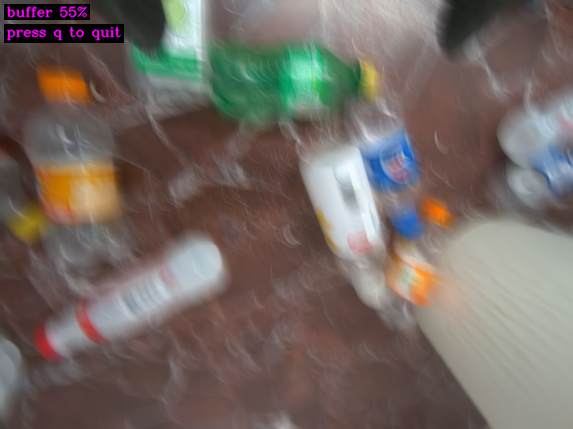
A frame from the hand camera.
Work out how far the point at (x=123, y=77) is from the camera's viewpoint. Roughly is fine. 11 inches
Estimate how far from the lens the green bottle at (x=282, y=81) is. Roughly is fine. 10 inches
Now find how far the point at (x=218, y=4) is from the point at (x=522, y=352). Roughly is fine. 17 inches
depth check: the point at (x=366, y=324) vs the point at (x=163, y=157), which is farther the point at (x=366, y=324)
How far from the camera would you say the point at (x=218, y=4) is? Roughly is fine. 11 inches
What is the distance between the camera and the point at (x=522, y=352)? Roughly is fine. 10 inches
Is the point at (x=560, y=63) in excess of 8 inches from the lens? yes
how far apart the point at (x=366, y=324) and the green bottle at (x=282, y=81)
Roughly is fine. 13 inches
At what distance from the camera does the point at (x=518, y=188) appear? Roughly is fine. 13 inches
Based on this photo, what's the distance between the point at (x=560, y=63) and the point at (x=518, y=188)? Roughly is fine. 7 inches
